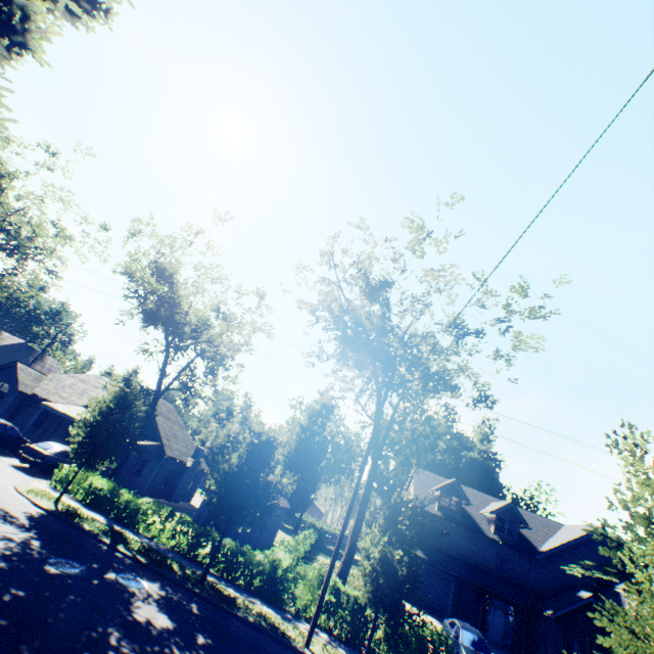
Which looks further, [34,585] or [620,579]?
[620,579]

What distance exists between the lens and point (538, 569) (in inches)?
1077

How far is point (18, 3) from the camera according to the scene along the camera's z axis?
6.67 meters

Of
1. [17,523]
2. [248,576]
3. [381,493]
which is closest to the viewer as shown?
[17,523]

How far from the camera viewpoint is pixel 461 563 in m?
27.4

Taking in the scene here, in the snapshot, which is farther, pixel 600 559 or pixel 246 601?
pixel 600 559

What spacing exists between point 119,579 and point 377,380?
54.1ft

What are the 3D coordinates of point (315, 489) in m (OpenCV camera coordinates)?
(-2.09, 28.94, 58.06)

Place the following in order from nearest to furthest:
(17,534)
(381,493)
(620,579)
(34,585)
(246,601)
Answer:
(34,585)
(17,534)
(246,601)
(620,579)
(381,493)

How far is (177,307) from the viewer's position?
2077 centimetres

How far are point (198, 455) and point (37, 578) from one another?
2473 centimetres

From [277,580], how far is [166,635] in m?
7.70

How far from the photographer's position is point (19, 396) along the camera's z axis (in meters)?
30.4

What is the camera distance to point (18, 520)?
12031mm

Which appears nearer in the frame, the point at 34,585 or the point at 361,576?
the point at 34,585

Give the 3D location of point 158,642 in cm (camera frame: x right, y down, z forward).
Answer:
(-441, 828, 859)

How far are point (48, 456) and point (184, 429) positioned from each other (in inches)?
634

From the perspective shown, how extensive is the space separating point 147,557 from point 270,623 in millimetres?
5766

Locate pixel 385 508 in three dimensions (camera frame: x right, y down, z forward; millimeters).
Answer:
(2656, 8199, 14781)

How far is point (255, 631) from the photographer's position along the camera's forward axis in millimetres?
11844

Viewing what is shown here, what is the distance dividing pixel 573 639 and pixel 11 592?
33529 mm

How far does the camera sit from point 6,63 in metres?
7.72

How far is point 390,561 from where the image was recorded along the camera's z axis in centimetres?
1268
